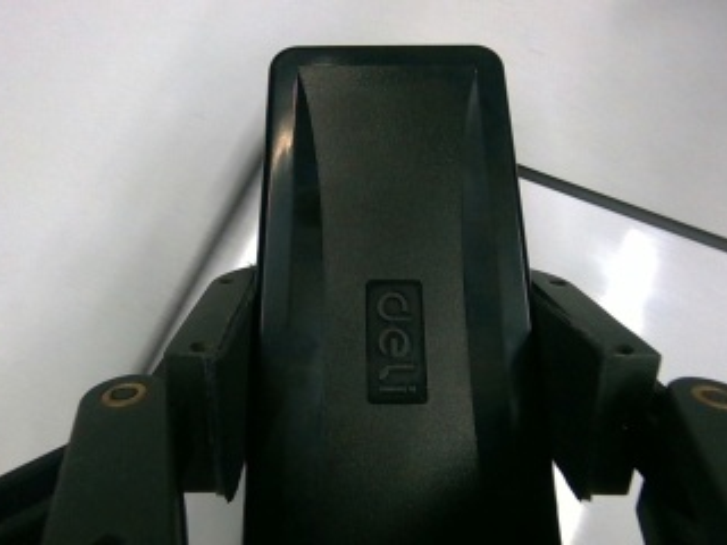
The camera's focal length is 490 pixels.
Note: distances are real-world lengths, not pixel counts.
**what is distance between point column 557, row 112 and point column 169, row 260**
114 mm

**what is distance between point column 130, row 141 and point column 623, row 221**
136 mm

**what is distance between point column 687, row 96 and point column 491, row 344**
111 mm

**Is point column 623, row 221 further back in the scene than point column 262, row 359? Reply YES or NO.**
YES

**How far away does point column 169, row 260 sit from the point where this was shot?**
129 mm

